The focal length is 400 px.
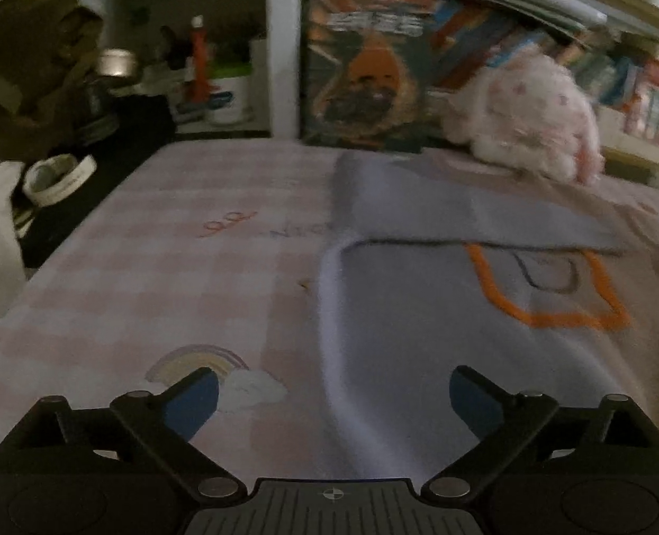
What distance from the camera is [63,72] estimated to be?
38.8 cm

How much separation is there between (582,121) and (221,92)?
0.548m

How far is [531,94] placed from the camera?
44.4 cm

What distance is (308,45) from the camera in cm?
47.9

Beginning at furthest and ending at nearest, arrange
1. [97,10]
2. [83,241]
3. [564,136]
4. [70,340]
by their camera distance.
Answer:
[97,10]
[564,136]
[83,241]
[70,340]

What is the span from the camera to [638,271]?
308 millimetres

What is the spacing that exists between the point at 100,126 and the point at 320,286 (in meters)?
0.380

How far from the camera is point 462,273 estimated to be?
0.974 feet

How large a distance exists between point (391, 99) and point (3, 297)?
53.4 centimetres

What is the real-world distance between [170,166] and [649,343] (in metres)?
0.558

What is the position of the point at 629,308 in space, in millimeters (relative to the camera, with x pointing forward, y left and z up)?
(265, -255, -33)

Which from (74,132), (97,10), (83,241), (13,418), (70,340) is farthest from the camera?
(97,10)

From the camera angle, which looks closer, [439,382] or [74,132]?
[439,382]

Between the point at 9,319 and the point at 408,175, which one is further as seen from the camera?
the point at 408,175

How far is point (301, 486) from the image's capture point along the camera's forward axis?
2.35 inches

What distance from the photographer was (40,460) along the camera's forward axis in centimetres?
5.5

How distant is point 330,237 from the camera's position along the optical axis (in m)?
0.342

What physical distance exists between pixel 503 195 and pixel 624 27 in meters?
0.593

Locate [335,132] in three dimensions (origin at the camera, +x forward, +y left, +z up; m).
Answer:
(0.521, -0.008, 0.186)

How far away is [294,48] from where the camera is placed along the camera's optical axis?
48.4 centimetres

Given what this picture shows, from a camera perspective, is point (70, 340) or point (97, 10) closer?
point (70, 340)

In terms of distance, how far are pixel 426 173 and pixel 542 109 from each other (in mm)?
203

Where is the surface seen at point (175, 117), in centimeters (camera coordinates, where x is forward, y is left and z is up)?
(61.7, 26.8, 26.2)
